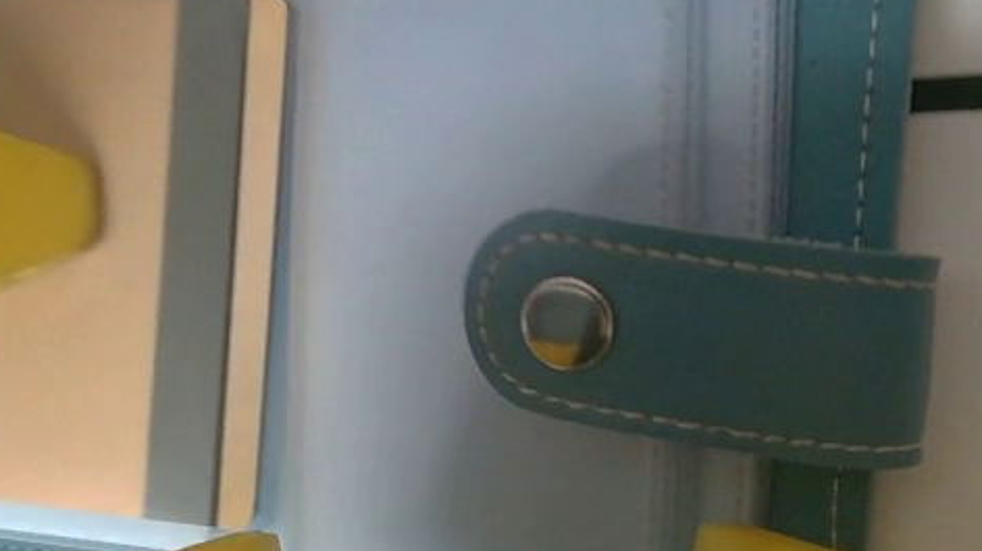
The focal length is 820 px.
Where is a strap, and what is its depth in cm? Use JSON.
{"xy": [777, 348], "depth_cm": 8.2}
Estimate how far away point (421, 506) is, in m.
0.109
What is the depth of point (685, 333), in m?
0.084
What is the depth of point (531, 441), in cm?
10.1
